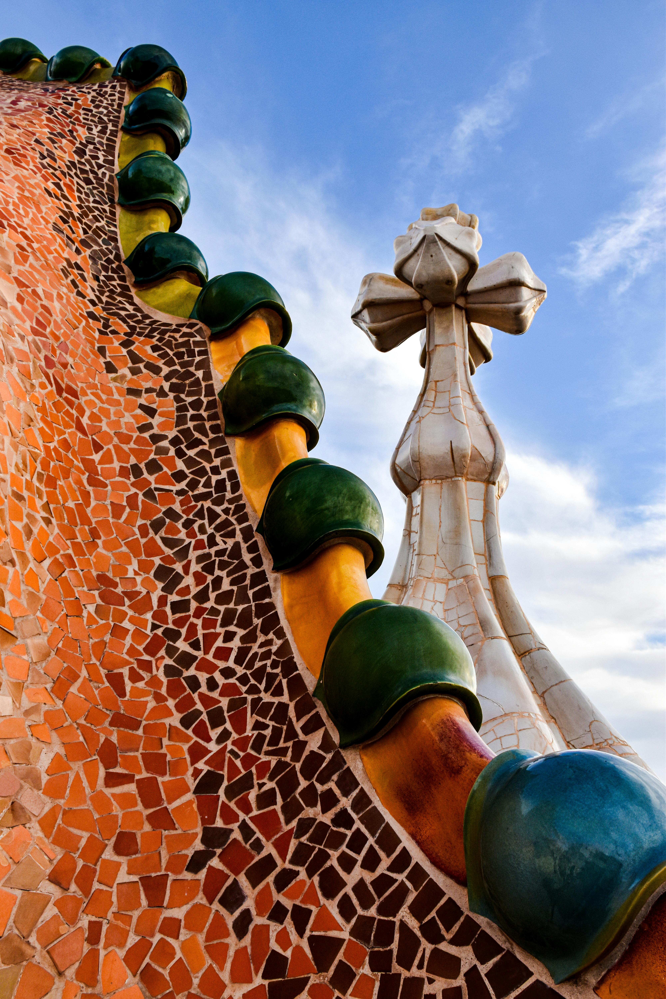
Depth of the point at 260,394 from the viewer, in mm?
About 4019 millimeters
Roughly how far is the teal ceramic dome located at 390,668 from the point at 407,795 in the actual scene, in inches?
About 13.8 inches
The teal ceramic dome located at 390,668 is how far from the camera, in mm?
About 3090 millimeters
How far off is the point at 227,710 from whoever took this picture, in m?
About 3.427 meters
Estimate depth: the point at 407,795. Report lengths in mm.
About 3033 millimeters
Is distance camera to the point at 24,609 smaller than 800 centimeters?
Yes
